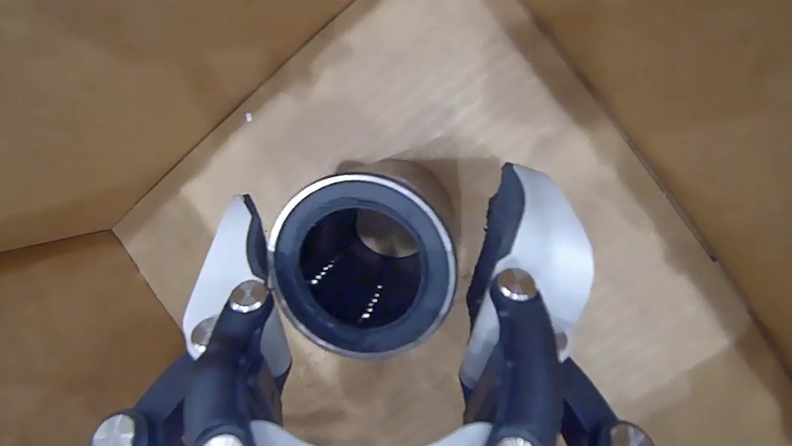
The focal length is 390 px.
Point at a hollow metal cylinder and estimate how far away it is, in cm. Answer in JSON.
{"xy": [361, 251], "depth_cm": 15.8}
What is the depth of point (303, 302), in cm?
10.4
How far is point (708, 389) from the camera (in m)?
0.150
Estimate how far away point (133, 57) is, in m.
0.106
